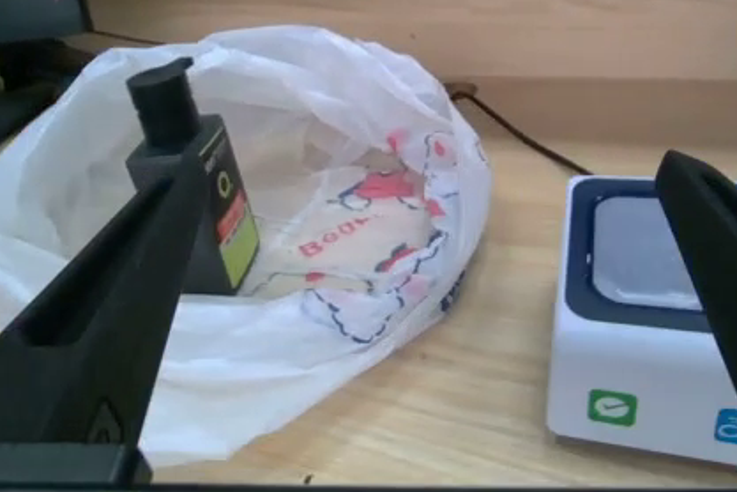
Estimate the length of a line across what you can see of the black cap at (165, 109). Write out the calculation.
True span ≈ 2.8 cm
Edges: (140, 118), (192, 100)
Span in the image = sqrt((192 - 140)^2 + (118 - 100)^2) = 55 px
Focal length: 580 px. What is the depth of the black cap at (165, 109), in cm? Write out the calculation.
Distance = focal length * true span / span in the image = 580 * 2.8 / 55 = 29.5 cm
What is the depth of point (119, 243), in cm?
9.2
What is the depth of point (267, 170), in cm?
47.1
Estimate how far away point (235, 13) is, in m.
0.65
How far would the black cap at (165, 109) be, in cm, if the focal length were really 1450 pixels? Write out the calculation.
Distance = focal length * true span / span in the image = 1450 * 2.8 / 55 = 73.8 cm
